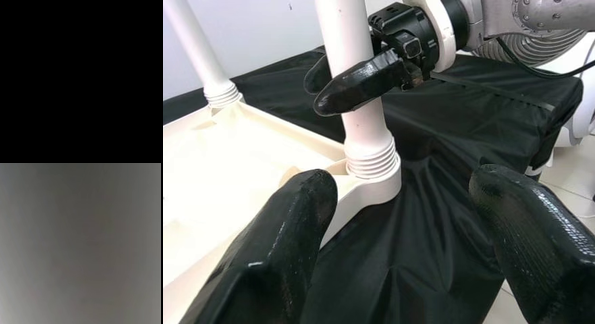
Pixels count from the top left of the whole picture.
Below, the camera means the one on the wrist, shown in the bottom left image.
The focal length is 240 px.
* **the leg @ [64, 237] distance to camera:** 4.4 centimetres
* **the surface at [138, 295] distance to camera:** 5.4 centimetres
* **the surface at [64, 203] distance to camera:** 4.1 centimetres
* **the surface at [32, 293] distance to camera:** 5.0 centimetres
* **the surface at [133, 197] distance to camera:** 4.3 centimetres
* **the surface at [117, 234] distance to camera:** 4.6 centimetres
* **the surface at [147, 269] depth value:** 5.1 centimetres
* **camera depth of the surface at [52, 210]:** 4.1 centimetres
